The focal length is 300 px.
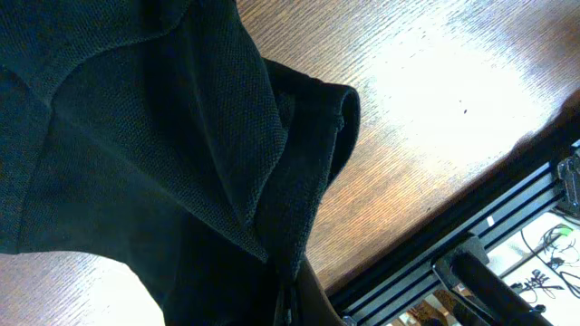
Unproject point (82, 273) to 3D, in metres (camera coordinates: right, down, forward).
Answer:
(-0.138, 0.072, 0.192)

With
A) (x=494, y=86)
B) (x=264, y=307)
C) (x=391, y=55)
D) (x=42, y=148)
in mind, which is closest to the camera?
(x=264, y=307)

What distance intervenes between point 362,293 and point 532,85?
21.3cm

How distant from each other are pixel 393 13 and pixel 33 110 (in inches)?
7.76

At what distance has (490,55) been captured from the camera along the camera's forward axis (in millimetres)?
198

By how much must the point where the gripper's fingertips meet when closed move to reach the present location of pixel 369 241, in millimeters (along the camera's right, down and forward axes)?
(67, 32, 153)

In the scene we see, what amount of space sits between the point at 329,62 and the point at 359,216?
0.12 metres

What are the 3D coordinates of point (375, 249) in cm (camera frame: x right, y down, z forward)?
(7.4, 7.5, 25.5)

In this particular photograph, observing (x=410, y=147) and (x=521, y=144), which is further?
(x=521, y=144)

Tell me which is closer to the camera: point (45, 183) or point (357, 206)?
point (45, 183)

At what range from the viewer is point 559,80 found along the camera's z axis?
22.3 cm

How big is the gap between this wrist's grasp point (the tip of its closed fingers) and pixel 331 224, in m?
0.14

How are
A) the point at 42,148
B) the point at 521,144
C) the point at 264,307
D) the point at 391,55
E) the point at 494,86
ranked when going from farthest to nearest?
the point at 521,144 → the point at 494,86 → the point at 391,55 → the point at 42,148 → the point at 264,307

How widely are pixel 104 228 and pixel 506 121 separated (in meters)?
0.30

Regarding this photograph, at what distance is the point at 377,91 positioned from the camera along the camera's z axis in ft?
0.62

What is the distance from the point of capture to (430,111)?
0.675 ft

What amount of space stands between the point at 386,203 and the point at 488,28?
0.14 m

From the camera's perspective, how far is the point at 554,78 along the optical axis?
0.725 ft

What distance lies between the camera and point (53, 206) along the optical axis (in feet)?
0.54

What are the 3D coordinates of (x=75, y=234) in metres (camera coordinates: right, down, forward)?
(-0.130, 0.043, 0.176)

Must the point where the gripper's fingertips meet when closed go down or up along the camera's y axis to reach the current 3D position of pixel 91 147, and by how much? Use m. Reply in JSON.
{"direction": "up", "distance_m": 0.043}

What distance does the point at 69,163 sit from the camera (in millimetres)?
158

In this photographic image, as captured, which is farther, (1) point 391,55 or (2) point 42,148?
(1) point 391,55

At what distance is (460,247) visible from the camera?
0.25 meters

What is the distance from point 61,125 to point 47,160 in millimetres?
22

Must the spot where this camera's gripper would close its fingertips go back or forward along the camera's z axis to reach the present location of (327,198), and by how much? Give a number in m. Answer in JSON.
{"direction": "forward", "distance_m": 0.121}

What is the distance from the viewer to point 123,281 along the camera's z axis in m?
0.20
